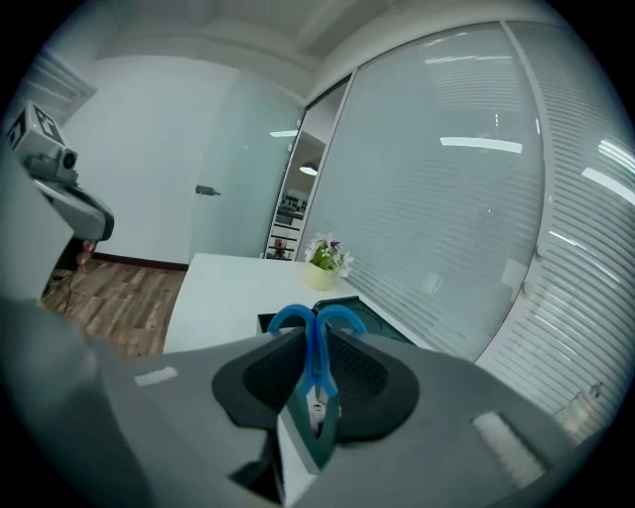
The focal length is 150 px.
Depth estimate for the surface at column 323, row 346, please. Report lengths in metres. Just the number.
0.099
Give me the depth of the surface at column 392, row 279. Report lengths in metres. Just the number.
0.526
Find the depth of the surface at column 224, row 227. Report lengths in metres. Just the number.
1.509
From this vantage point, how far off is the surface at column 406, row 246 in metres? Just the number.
0.495
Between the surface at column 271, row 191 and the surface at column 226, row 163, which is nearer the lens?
surface at column 226, row 163
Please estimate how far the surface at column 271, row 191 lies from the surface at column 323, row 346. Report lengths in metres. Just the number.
1.935
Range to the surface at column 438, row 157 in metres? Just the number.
0.396
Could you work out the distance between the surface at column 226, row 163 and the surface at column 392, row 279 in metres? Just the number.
1.758
